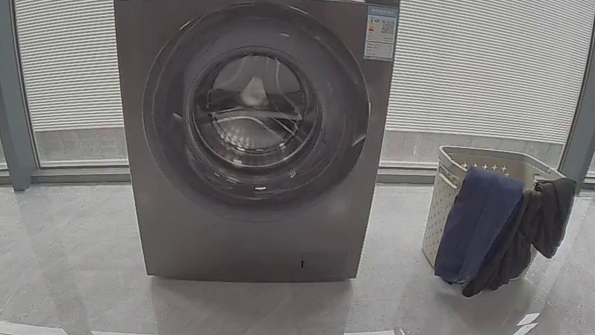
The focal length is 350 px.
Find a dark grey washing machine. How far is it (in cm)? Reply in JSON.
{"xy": [254, 48], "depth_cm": 68.0}
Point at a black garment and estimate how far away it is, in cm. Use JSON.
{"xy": [540, 220], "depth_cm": 80.2}
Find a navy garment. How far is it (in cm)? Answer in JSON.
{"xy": [487, 206], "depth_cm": 76.7}
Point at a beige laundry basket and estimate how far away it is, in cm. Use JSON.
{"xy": [518, 166], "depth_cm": 100.1}
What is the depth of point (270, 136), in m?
0.778
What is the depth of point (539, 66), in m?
1.415
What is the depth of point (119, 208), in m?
1.352
